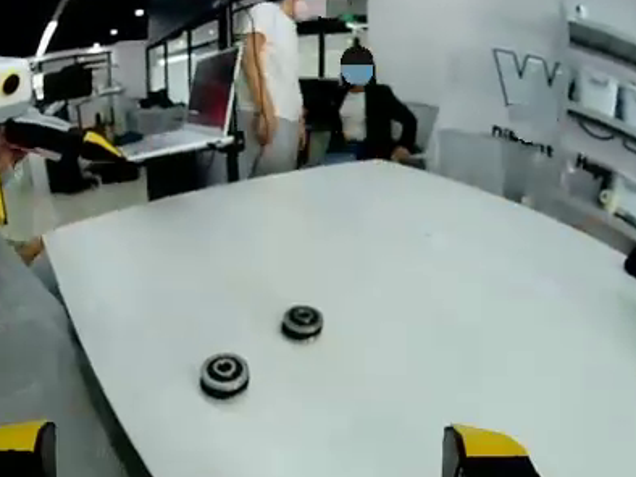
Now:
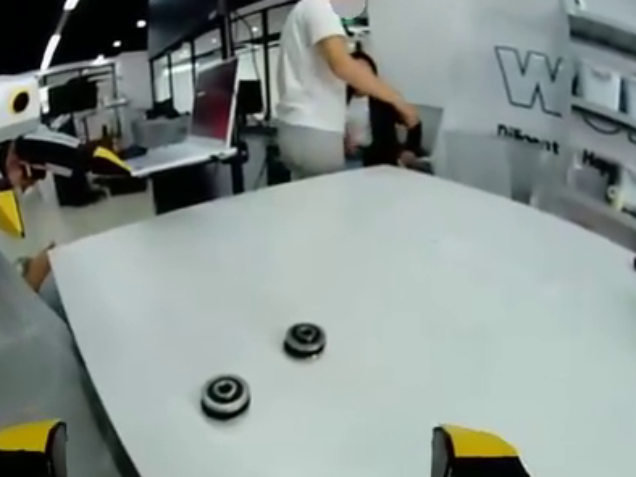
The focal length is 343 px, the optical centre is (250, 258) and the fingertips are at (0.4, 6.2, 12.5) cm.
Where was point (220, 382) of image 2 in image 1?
[219, 361]
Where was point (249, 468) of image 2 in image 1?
[247, 449]
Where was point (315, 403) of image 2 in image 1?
[313, 384]
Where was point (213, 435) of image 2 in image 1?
[212, 414]
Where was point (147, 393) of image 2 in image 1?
[145, 374]
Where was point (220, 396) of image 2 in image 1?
[219, 375]
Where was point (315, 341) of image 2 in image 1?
[312, 324]
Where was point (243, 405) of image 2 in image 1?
[242, 385]
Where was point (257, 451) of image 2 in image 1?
[256, 432]
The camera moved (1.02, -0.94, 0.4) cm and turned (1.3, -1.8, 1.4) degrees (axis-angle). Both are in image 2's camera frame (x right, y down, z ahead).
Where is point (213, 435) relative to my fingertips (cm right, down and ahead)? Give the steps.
Same point in image 1: (212, 414)
Lens distortion: too large to triangulate
Depth ≈ 25.4 cm
Right of the camera ≈ -3.0 cm
Down from the camera ≈ 14.5 cm
Offset = (right, down, depth) - fingertips = (-3.0, 14.5, 25.4) - (0.4, 6.2, 12.5) = (-3.4, 8.3, 12.9) cm
If I closed now, would that point be between the fingertips? no
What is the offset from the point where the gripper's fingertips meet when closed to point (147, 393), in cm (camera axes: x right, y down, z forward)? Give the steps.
Same point in image 1: (145, 374)
Lens distortion: too large to triangulate
Depth ≈ 29.4 cm
Right of the camera ≈ -9.6 cm
Down from the camera ≈ 12.7 cm
Offset = (right, down, depth) - fingertips = (-9.6, 12.7, 29.4) - (0.4, 6.2, 12.5) = (-10.0, 6.5, 16.9) cm
If I closed now, would that point be between the fingertips? no
